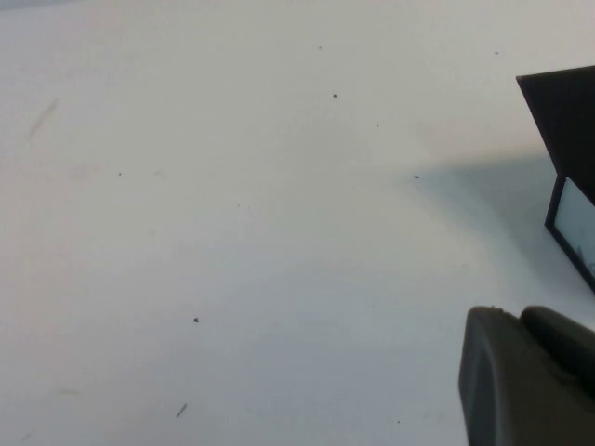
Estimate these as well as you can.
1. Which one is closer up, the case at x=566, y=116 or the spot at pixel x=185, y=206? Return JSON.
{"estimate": "case at x=566, y=116"}
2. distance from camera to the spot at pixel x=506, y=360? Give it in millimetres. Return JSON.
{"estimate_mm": 88}
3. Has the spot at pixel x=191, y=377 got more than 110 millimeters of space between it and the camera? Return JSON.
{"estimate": true}
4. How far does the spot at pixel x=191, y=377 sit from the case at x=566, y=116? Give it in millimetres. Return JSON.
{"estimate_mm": 221}
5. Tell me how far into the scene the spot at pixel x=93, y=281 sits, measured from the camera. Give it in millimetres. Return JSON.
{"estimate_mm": 322}
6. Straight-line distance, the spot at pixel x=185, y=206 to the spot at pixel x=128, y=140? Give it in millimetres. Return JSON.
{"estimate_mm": 103}
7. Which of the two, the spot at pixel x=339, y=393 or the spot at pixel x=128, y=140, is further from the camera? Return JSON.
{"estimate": "spot at pixel x=128, y=140"}
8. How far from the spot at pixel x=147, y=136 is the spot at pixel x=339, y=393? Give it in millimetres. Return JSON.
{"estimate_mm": 267}
